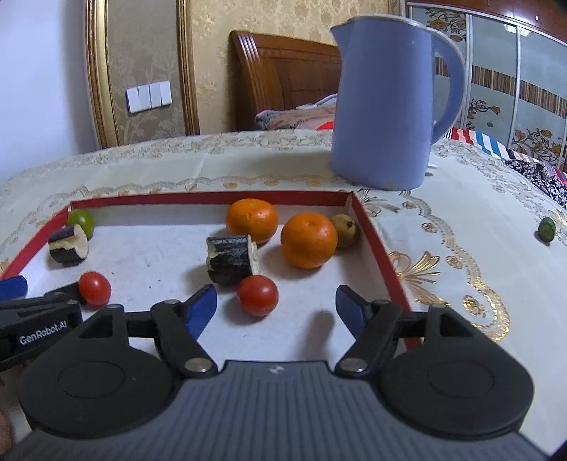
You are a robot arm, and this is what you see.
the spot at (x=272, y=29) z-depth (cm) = 112
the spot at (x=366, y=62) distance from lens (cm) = 27
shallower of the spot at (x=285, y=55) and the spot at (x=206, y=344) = spot at (x=206, y=344)
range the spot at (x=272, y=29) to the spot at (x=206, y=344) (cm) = 147
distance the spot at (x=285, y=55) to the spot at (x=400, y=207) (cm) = 122
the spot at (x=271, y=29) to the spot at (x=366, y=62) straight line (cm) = 119
